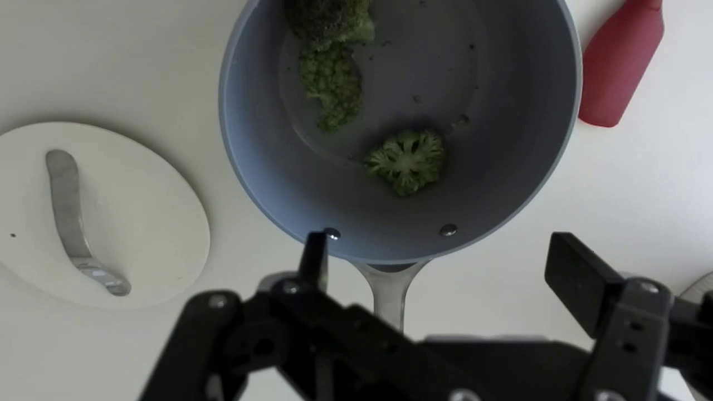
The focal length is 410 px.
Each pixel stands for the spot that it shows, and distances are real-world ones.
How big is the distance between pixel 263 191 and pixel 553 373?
0.670 feet

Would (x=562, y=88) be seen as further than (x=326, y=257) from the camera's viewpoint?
Yes

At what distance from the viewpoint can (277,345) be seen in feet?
0.380

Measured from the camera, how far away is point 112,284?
39.6 centimetres

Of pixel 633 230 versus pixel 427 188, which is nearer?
pixel 427 188

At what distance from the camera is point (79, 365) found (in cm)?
48.8

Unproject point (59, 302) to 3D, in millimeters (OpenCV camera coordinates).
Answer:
(-320, 108, 436)

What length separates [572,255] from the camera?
0.141m

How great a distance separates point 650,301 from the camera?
0.358 feet

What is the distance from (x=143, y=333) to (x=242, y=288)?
13.4 centimetres

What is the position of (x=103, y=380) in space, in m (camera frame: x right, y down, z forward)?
(-0.315, 0.220, 0.503)

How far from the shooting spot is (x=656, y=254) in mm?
454

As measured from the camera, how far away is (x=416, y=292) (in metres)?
0.460

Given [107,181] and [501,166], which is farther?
[107,181]

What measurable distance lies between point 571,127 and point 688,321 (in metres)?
0.155

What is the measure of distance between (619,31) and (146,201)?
415 millimetres

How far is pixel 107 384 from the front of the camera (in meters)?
0.507
